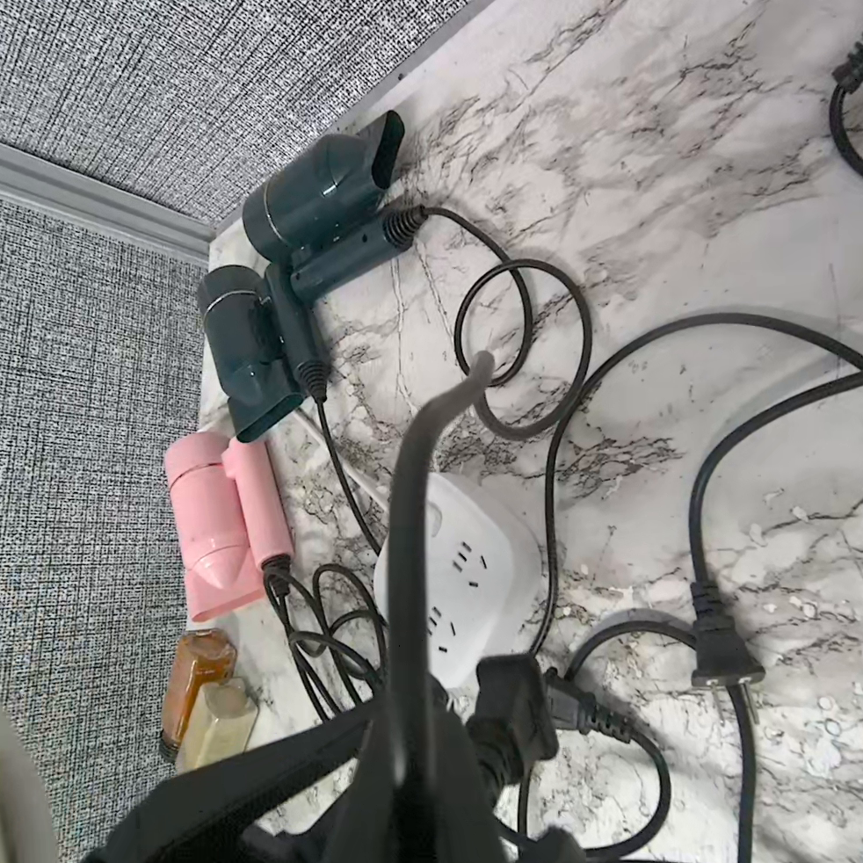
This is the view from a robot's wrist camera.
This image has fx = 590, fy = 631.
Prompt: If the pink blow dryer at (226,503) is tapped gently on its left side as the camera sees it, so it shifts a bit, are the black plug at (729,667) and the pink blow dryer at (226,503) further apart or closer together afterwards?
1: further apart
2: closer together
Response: 2

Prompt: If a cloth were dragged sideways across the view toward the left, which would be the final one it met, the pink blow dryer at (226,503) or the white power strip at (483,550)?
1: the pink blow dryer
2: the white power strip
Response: 1

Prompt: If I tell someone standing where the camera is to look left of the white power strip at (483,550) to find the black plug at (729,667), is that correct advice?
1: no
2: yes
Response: 1

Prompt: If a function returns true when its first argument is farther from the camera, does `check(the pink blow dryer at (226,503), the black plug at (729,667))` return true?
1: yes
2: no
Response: 1

